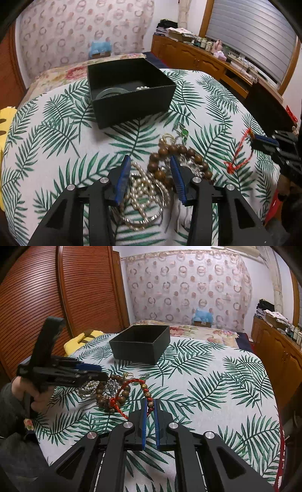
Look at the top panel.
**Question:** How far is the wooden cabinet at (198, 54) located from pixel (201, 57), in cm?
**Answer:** 6.5cm

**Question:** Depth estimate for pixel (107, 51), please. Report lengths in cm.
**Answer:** 145.5cm

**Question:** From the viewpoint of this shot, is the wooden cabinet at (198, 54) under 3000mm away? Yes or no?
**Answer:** yes

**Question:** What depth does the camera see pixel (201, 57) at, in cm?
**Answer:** 113.7cm

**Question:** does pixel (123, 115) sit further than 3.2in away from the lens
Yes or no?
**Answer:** yes

